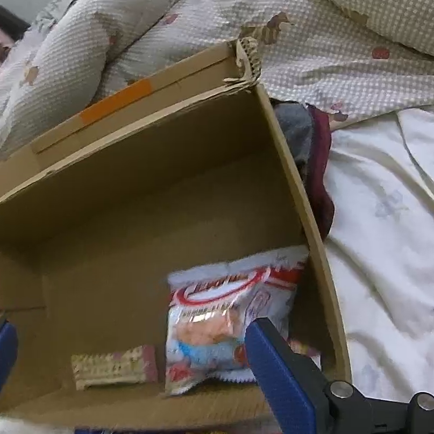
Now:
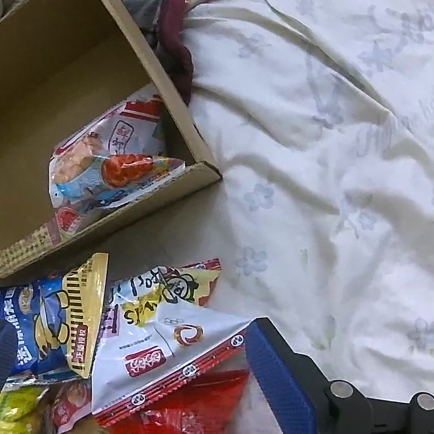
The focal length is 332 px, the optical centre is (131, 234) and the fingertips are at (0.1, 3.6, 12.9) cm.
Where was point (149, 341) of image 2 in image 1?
out of view
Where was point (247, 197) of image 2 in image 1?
[355, 375]
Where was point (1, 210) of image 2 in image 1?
[88, 316]
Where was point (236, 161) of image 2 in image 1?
[353, 337]
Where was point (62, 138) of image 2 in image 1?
[177, 270]
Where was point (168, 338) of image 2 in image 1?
out of view
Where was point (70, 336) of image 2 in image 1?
out of view
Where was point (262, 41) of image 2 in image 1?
[401, 202]
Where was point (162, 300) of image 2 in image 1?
out of view
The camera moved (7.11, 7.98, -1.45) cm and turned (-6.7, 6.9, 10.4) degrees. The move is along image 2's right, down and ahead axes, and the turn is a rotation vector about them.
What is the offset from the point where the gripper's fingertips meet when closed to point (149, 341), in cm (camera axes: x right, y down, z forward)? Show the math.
In image 1: out of view, so can't triangulate
Estimated depth ≈ 17.8 cm
Right of the camera ≈ 1.0 cm
Down from the camera ≈ 6.0 cm
Offset = (right, down, depth) − fingertips = (1.0, 6.0, 17.8) − (0.1, 3.6, 12.9) = (0.9, 2.4, 4.9) cm
Would the fingertips close on that exact spot? no
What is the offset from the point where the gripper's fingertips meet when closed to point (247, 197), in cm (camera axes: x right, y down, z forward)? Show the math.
In image 1: (355, 375)
Lens distortion: too large to triangulate
Estimated depth ≈ 23.0 cm
Right of the camera ≈ 8.5 cm
Down from the camera ≈ -2.7 cm
Offset = (right, down, depth) − fingertips = (8.5, -2.7, 23.0) − (0.1, 3.6, 12.9) = (8.4, -6.3, 10.1) cm
Would the fingertips close on that exact spot? no
